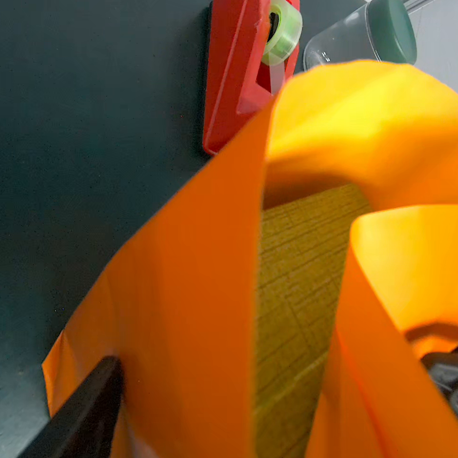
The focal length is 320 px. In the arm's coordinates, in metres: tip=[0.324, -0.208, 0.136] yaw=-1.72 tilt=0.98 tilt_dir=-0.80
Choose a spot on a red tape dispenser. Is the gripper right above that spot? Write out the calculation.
Red tape dispenser: at (257, 22)
Where the gripper would land: (70, 335)
Gap right in the picture ≈ 0.095 m
Gap up in the picture ≈ 0.216 m
Picture right, in the arm's axes = (cos(yaw), sin(yaw)) = (cos(-1.72), sin(-1.72)) = (-0.149, -0.989)
Picture up, in the arm's axes = (-sin(yaw), cos(yaw)) = (0.989, -0.149)
Move = gap right * picture right + gap up * picture up = 0.095 * (-0.149, -0.989) + 0.216 * (0.989, -0.149) = (0.199, -0.126) m
Goal = tip + move = (0.324, -0.208) + (0.199, -0.126) = (0.523, -0.334) m
Length of the move = sqrt(0.199^2 + (-0.126)^2) = 0.236 m
Lined up (within 0.02 m)? 0.236 >= 0.02, so no
